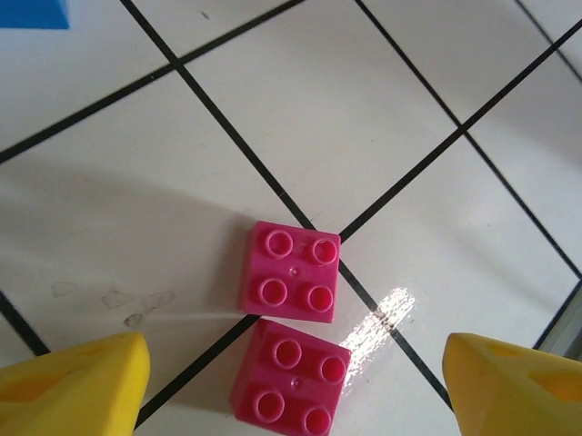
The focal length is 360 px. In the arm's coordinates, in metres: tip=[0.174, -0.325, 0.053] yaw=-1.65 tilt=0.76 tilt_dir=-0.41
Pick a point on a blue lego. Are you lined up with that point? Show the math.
Blue lego: pixel (19, 14)
Where the gripper would land if it went straight down: (273, 343)
Error right in the picture ≈ -0.092 m
Error up in the picture ≈ 0.114 m
Picture right, in the arm's axes = (cos(yaw), sin(yaw)) = (cos(-1.65), sin(-1.65)) = (-0.079, -0.997)
Picture up, in the arm's axes = (-sin(yaw), cos(yaw)) = (0.997, -0.079)
Move = error right · picture right + error up · picture up = -0.092 · (-0.079, -0.997) + 0.114 · (0.997, -0.079) = (0.121, 0.083) m
Goal = tip + move = (0.174, -0.325) + (0.121, 0.083) = (0.295, -0.242) m
Length of the move = √(0.121² + 0.083²) = 0.147 m
Lined up (within 0.02 m)? 0.147 ≥ 0.02, so no
